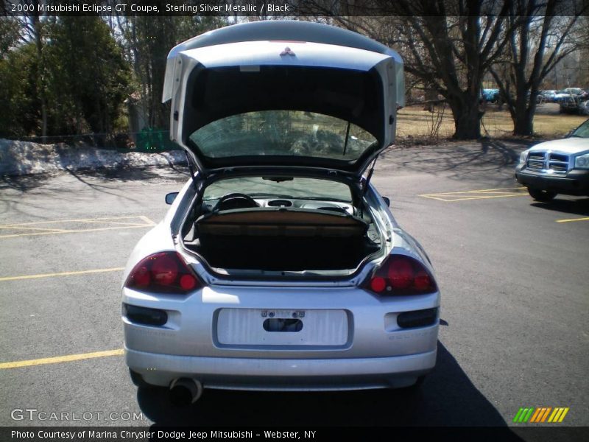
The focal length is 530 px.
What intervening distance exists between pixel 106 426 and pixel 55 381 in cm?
74

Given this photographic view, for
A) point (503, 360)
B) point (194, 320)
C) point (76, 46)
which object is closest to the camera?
point (194, 320)

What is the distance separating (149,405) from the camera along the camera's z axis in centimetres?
329

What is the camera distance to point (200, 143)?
426 cm

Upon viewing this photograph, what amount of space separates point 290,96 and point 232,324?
2139 millimetres

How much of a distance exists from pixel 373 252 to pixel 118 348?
2.09m

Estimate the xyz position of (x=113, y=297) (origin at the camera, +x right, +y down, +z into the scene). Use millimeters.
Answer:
(-1794, 753, 5254)

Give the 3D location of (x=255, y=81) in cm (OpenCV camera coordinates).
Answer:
(-29, -106, 404)

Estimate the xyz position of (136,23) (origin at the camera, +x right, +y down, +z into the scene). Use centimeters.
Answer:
(-584, -731, 1966)

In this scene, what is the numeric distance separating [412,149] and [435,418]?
19708 mm

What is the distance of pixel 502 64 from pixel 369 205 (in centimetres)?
2350

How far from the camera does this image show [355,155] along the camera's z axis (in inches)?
177

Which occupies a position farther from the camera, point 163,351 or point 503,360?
point 503,360

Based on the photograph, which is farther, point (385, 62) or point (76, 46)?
point (76, 46)

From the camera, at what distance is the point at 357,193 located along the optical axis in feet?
13.7

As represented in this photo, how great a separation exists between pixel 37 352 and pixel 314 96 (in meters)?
2.90

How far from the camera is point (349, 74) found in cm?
381

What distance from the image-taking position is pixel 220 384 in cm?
284

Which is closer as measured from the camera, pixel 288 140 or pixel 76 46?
pixel 288 140

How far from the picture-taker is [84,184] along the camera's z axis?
1445cm

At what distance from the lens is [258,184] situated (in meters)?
5.09

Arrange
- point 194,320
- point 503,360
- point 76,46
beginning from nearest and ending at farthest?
point 194,320, point 503,360, point 76,46

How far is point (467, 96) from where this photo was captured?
24.0 meters
